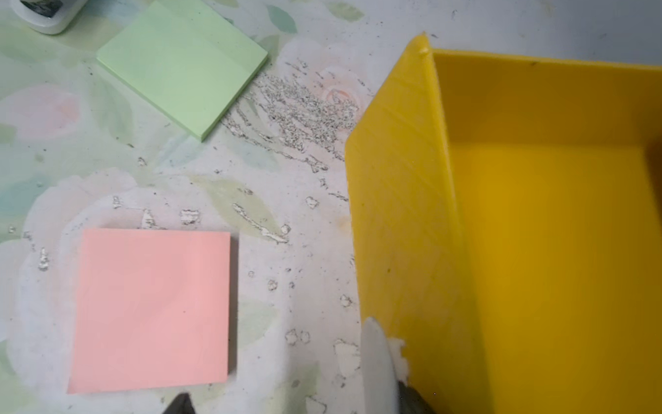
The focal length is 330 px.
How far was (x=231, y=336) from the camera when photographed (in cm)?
18.8

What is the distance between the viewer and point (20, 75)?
0.573ft

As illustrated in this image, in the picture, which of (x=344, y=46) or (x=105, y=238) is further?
(x=344, y=46)

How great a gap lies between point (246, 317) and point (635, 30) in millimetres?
497

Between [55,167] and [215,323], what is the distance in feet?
0.409

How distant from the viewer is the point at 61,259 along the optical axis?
0.162 m

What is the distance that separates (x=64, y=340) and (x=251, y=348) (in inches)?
3.93

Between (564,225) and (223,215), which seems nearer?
(564,225)

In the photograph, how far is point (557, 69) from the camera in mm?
126

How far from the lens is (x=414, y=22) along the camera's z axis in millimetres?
295

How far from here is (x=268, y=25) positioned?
244 millimetres

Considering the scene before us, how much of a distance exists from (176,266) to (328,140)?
0.429 feet

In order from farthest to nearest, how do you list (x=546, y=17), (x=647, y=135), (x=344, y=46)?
(x=546, y=17), (x=344, y=46), (x=647, y=135)

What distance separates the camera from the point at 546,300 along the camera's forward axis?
0.160 m

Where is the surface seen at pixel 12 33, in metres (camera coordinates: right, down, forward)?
(-0.194, -0.098, 0.178)

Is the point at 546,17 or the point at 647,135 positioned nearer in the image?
the point at 647,135

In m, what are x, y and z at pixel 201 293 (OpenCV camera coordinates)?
(-0.072, 0.045, 0.174)

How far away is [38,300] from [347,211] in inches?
7.37

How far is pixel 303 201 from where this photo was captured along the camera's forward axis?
0.223 meters

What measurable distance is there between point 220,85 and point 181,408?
0.601 ft

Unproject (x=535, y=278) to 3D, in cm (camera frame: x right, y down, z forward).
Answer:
(8.9, 2.9, 16.0)

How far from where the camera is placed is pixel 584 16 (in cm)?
38.4

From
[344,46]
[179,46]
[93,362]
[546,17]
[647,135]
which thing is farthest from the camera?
[546,17]
